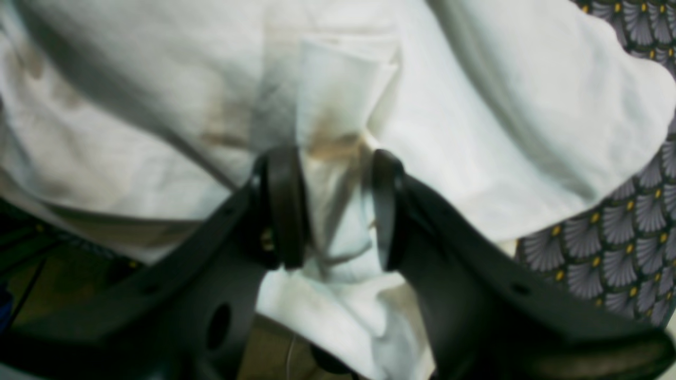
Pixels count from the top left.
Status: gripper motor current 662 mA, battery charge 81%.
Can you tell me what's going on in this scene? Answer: Two dark gripper fingers are pinching a fold of crumpled white cloth. The cloth spreads across most of the view, with a dark, fan-patterned surface showing on the right. Some dark cables can be seen at the lower left.
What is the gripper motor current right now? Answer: The gripper motor current is 662 mA.
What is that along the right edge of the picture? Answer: Dark fabric with a scalloped fan pattern
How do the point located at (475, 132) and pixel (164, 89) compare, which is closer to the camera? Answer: pixel (164, 89)
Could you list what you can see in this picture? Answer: White cloth, dark gripper fingers, patterned fabric, dark cables
